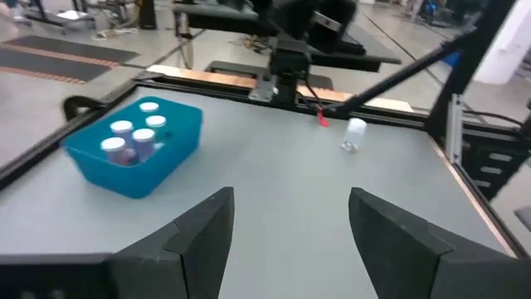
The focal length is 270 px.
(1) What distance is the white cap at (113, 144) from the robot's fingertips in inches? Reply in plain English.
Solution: The gap between the jaw tips and the white cap at (113, 144) is about 14.7 inches.
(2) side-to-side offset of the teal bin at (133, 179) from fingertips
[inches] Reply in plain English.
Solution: To line the gripper up with the teal bin, it needs to move 7.7 inches to the left.
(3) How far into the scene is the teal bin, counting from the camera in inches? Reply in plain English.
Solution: Measured from the camera, the teal bin is 14.6 inches away.
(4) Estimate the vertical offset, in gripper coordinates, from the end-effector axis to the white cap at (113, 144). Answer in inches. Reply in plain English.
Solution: For the arm to point straight at the white cap at (113, 144), its up/down shift in the end effector's frame is 2.7 inches down.
